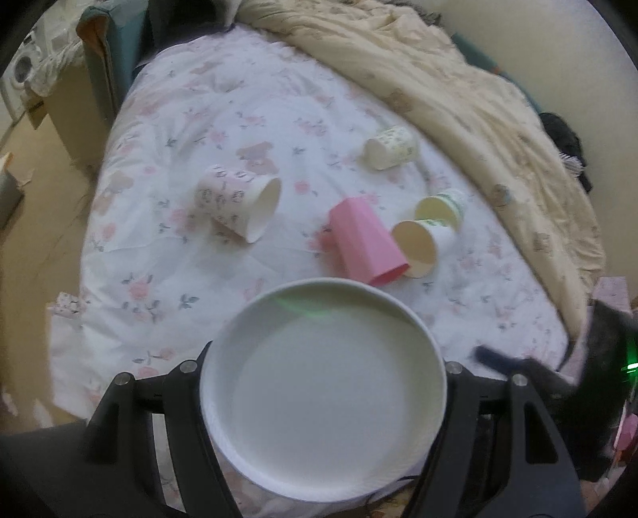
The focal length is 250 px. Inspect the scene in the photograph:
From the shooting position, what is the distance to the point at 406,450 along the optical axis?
58 mm

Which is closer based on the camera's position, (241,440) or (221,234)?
(241,440)

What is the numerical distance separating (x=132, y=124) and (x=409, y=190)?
17.84 inches

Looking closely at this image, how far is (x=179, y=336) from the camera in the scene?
19.4cm

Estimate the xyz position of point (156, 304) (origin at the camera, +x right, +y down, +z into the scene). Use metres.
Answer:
(-0.159, 0.047, 0.197)

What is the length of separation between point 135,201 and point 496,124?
0.842 m

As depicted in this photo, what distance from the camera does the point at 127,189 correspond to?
0.703 ft

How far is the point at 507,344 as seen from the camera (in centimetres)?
30.1

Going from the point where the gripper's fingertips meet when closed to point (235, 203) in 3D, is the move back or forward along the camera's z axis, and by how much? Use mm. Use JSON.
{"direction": "forward", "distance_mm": 79}

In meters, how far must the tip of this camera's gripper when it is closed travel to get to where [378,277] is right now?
0.116

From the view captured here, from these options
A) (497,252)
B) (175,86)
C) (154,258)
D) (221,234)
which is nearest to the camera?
(154,258)

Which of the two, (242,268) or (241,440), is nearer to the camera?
(241,440)

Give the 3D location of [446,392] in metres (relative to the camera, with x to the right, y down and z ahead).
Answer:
(0.041, 0.044, 0.064)

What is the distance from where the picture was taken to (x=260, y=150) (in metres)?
0.310

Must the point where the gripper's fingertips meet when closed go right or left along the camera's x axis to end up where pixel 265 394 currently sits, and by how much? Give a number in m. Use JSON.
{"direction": "left", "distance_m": 0.018}

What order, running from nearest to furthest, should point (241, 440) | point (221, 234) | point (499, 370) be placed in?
point (241, 440)
point (499, 370)
point (221, 234)

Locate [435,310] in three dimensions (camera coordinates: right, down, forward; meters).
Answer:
(0.152, 0.072, 0.297)

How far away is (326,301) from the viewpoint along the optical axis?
87 mm

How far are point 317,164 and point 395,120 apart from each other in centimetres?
24.2

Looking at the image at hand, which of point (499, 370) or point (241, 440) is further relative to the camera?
point (499, 370)

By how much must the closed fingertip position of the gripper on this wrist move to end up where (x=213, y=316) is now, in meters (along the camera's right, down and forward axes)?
(-0.103, 0.022, 0.084)

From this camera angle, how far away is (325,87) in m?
0.425

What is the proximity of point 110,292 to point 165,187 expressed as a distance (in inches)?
5.32

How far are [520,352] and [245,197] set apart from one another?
47.5cm

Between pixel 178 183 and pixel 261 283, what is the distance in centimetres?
15.7

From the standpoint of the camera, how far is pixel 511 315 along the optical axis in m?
0.328

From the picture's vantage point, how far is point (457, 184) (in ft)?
1.328
